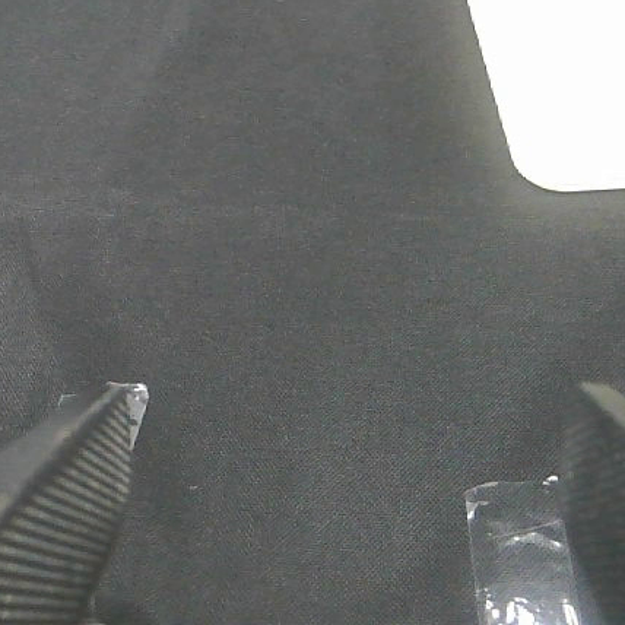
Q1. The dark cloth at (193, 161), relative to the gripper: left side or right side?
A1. left

